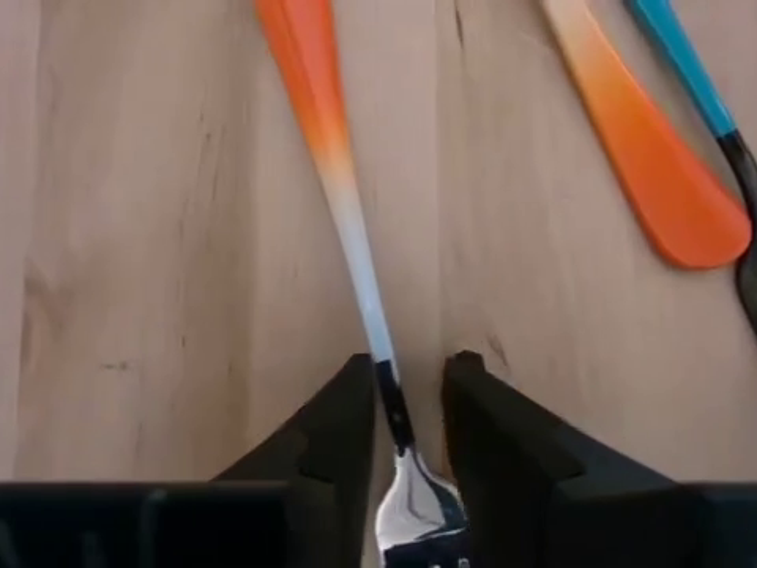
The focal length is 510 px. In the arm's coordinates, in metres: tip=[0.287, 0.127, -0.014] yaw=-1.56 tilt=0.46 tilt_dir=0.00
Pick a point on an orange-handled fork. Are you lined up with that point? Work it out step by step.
Orange-handled fork: pixel (420, 513)
Going straight down, the gripper lands at: (416, 374)
Offset right in the picture ≈ 0.001 m
Offset up in the picture ≈ -0.027 m
Picture right, in the arm's axes = (cos(yaw), sin(yaw)) = (cos(-1.56), sin(-1.56)) = (0.011, -1.000)
Picture up, in the arm's axes = (-sin(yaw), cos(yaw)) = (1.000, 0.011)
Move = offset right × picture right + offset up × picture up = 0.001 × (0.011, -1.000) + (-0.027) × (1.000, 0.011) = (-0.027, -0.001) m
Goal = tip + move = (0.287, 0.127) + (-0.027, -0.001) = (0.260, 0.126) m
Length of the move = √((-0.027)² + (-0.001)²) = 0.027 m
Lined up (within 0.02 m)? 0.027 ≥ 0.02, so no
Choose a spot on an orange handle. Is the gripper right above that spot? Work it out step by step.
Orange handle: pixel (696, 226)
Going straight down, the gripper lands at: (416, 374)
Offset right in the picture ≈ 0.060 m
Offset up in the picture ≈ 0.032 m
Picture right, in the arm's axes = (cos(yaw), sin(yaw)) = (cos(-1.56), sin(-1.56)) = (0.011, -1.000)
Picture up, in the arm's axes = (-sin(yaw), cos(yaw)) = (1.000, 0.011)
Move = offset right × picture right + offset up × picture up = 0.060 × (0.011, -1.000) + 0.032 × (1.000, 0.011) = (0.033, -0.060) m
Goal = tip + move = (0.287, 0.127) + (0.033, -0.060) = (0.320, 0.067) m
Length of the move = √(0.033² + (-0.060)²) = 0.068 m
Lined up (within 0.02 m)? 0.068 ≥ 0.02, so no
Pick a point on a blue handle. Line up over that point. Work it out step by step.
Blue handle: pixel (675, 48)
Going straight down, the gripper lands at: (416, 374)
Offset right in the picture ≈ 0.058 m
Offset up in the picture ≈ 0.072 m
Picture right, in the arm's axes = (cos(yaw), sin(yaw)) = (cos(-1.56), sin(-1.56)) = (0.011, -1.000)
Picture up, in the arm's axes = (-sin(yaw), cos(yaw)) = (1.000, 0.011)
Move = offset right × picture right + offset up × picture up = 0.058 × (0.011, -1.000) + 0.072 × (1.000, 0.011) = (0.073, -0.057) m
Goal = tip + move = (0.287, 0.127) + (0.073, -0.057) = (0.360, 0.070) m
Length of the move = √(0.073² + (-0.057)²) = 0.093 m
Lined up before moving (within 0.02 m)? 0.093 ≥ 0.02, so no
